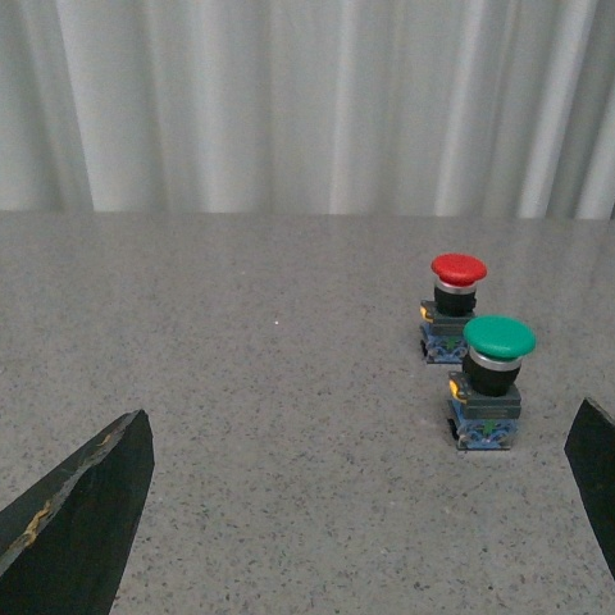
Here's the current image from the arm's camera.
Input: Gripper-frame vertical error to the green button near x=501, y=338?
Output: 7.9 cm down.
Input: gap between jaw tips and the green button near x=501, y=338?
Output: Approximately 19.8 cm.
